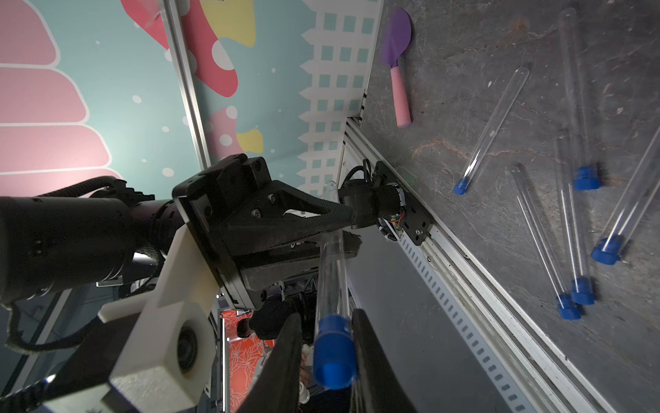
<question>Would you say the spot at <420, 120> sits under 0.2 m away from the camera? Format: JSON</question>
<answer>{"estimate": false}</answer>
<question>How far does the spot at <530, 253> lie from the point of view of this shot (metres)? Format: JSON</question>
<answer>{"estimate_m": 0.278}</answer>
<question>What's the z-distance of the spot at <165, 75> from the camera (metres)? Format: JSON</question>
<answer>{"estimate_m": 0.506}</answer>
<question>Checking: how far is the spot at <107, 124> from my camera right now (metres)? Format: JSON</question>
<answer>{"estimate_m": 0.524}</answer>
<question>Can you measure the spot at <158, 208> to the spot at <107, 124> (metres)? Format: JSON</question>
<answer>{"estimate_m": 0.520}</answer>
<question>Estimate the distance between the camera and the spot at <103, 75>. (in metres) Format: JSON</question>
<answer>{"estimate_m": 0.474}</answer>
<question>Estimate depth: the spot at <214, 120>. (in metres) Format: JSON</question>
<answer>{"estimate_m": 0.589}</answer>
